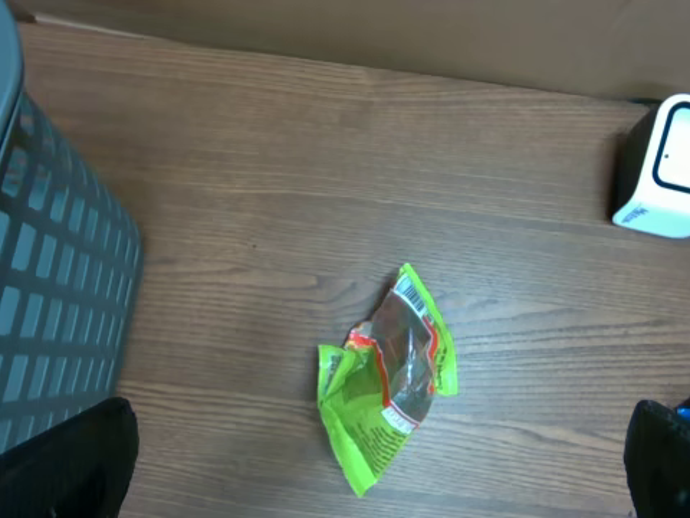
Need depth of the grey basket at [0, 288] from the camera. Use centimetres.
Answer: 25.5 cm
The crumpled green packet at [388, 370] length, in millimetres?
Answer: 145 mm
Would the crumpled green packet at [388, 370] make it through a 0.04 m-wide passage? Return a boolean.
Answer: false
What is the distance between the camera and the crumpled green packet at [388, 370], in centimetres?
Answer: 40.5 cm
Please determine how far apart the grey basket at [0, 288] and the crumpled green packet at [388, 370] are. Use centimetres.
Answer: 27.6 cm
